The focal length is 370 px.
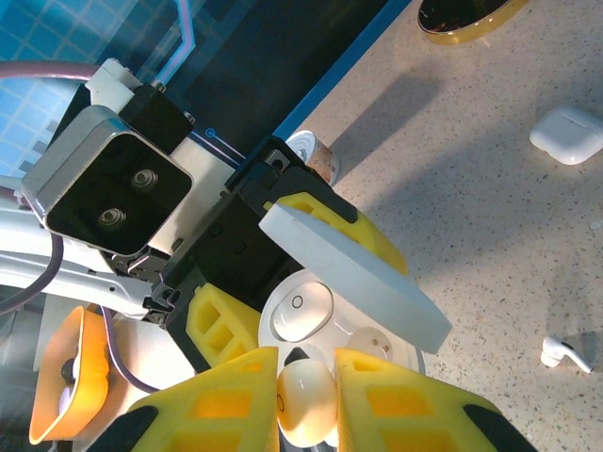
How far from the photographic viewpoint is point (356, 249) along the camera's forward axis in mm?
98

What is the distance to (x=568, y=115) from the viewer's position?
33.2cm

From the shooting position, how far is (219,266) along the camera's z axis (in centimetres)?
16.5

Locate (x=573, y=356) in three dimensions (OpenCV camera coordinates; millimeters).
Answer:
(195, 91, 263)

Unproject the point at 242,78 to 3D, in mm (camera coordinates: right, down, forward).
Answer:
(-106, -267, 649)

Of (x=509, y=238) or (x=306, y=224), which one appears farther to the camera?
(x=509, y=238)

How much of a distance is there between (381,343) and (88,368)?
73.4 cm

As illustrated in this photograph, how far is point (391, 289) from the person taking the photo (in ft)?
0.291

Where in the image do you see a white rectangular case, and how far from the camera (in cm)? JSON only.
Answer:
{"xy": [567, 135], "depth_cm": 32.5}

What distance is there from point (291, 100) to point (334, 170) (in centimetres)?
25.5

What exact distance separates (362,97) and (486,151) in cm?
24.3

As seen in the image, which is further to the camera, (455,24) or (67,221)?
(455,24)

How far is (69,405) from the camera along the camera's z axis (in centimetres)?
62.2

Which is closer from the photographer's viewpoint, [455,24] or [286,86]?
[455,24]

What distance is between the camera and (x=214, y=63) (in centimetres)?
61.7

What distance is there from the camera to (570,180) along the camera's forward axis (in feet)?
1.072

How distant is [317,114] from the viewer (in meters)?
0.636

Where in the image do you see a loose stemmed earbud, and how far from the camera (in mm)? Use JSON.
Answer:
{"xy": [565, 350], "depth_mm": 266}

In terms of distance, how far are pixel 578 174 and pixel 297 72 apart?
500 millimetres
